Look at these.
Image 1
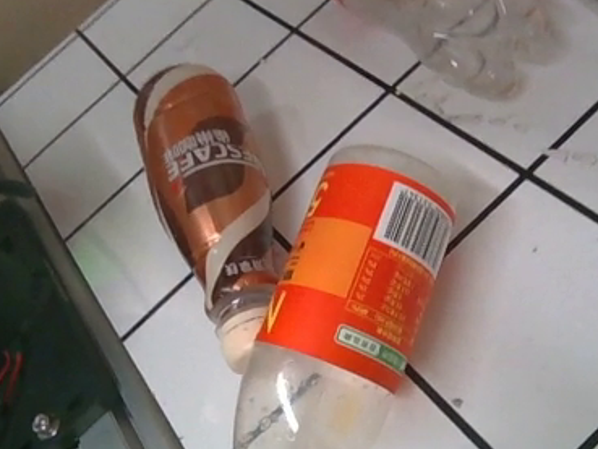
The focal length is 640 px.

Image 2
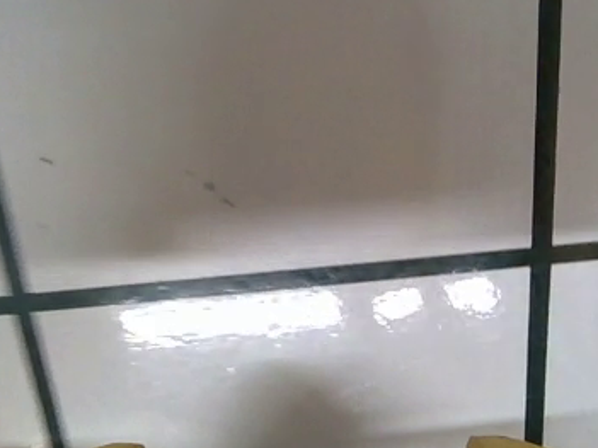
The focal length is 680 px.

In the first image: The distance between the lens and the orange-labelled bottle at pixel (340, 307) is 22.4cm.
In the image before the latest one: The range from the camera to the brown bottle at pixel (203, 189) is 30.0cm.
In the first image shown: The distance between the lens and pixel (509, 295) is 25.9cm.
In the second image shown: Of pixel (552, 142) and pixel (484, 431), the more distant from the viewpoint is pixel (484, 431).
